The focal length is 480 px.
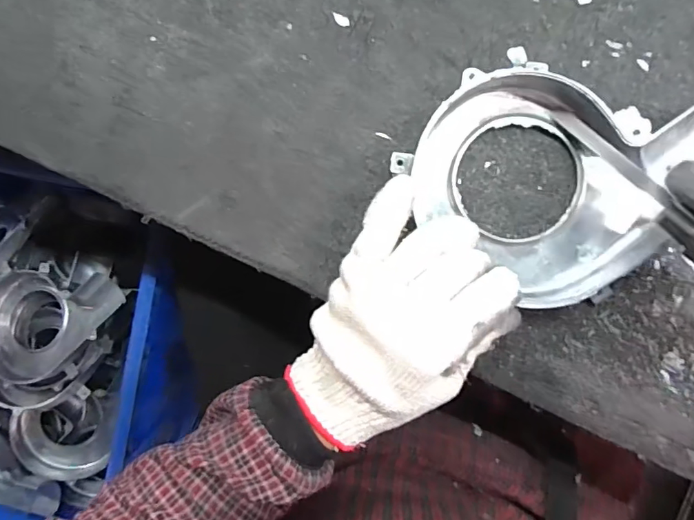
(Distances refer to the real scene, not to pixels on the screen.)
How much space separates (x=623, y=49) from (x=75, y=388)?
0.697 metres

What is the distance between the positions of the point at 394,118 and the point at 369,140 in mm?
23

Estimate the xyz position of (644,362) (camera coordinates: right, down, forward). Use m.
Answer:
(0.203, 0.070, 0.349)

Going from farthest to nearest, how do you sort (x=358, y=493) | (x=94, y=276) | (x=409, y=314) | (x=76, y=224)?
(x=76, y=224) > (x=94, y=276) > (x=358, y=493) > (x=409, y=314)

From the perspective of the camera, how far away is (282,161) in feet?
1.118

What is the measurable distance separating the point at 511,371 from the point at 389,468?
0.167 metres

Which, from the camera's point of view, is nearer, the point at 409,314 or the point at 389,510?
the point at 409,314

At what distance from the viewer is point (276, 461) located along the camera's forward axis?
30.5 cm

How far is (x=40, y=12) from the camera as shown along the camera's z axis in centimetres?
33.7

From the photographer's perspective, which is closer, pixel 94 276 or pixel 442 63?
pixel 442 63

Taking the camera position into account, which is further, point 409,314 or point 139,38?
point 139,38

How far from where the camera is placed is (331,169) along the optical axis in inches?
13.38

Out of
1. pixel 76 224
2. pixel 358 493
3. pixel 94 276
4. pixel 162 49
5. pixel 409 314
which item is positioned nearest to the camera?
pixel 409 314

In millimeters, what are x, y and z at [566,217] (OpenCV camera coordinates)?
(147, -30, 338)

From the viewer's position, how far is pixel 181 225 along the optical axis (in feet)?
1.137

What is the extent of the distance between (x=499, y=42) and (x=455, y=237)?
14.2 centimetres

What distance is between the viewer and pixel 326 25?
336 millimetres

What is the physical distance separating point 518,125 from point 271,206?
179 mm

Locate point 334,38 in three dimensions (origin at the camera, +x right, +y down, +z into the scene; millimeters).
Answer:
(-9, -157, 336)

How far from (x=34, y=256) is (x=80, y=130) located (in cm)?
44.4

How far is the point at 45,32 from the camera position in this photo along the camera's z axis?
0.337 metres

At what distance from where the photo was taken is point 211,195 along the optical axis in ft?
1.129

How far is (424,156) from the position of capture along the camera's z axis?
0.333m
